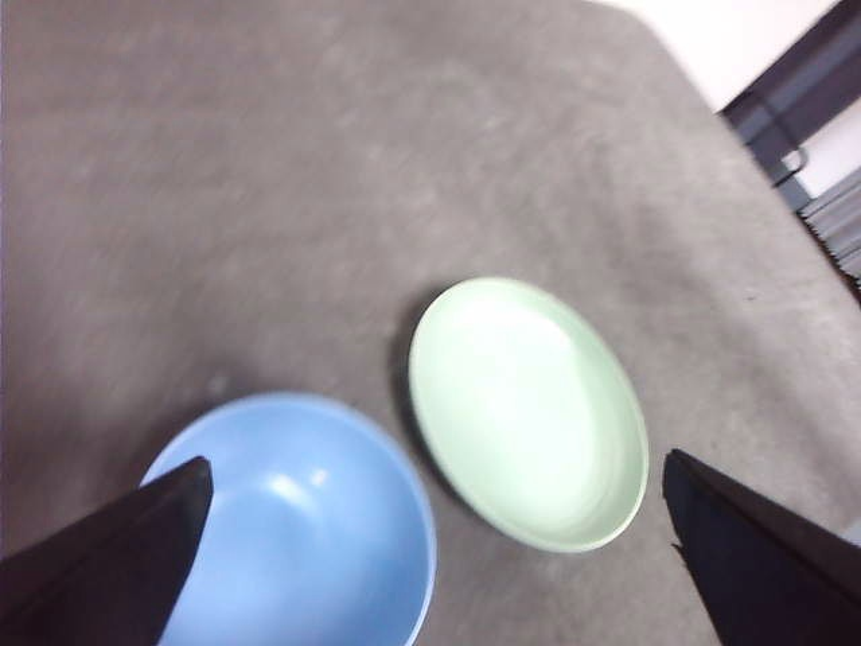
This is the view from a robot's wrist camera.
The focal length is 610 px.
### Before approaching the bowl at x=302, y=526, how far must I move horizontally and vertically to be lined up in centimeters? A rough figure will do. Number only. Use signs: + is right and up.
[-7, -14]

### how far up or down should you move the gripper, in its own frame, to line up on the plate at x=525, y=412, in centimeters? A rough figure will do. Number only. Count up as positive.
-14

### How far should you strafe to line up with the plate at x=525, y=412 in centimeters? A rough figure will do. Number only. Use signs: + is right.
6

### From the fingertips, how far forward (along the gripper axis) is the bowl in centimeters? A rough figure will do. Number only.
16

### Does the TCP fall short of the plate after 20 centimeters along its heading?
Yes

